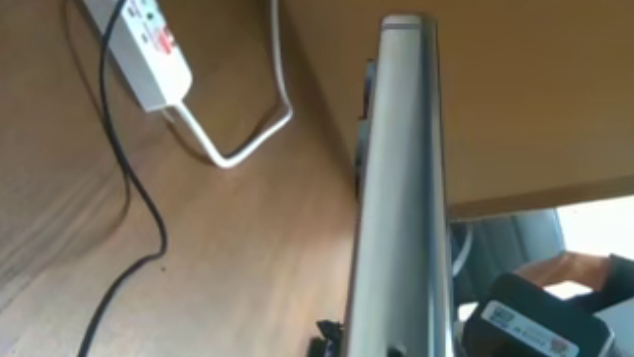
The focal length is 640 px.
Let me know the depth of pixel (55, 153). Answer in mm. 455
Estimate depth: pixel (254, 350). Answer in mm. 633
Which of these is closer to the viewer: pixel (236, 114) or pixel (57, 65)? pixel (57, 65)
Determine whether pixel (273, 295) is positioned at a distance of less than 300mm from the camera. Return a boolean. False
